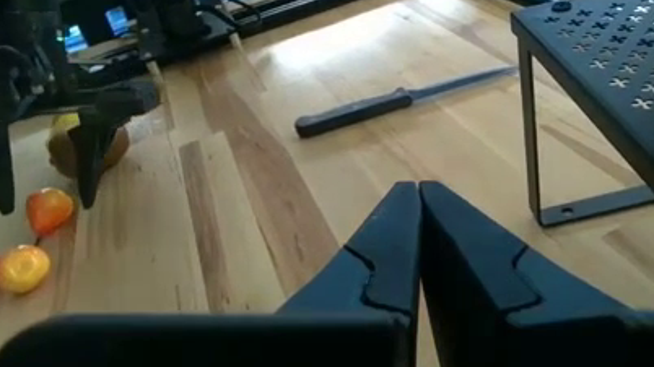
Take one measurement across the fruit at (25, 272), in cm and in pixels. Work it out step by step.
True span: about 3.0 cm
Edge pixels: (6, 253), (37, 284)
Span in the image = sqrt((37 - 6)^2 + (284 - 253)^2) = 44 px
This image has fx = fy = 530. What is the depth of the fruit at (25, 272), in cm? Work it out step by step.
Depth = focal length * true span / span in the image = 530 * 3.0 / 44 = 36.1 cm
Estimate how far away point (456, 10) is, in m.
0.647
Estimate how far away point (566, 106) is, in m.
0.428
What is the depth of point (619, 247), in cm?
29.9
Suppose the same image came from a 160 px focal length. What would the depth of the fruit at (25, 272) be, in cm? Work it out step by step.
Depth = focal length * true span / span in the image = 160 * 3.0 / 44 = 10.9 cm
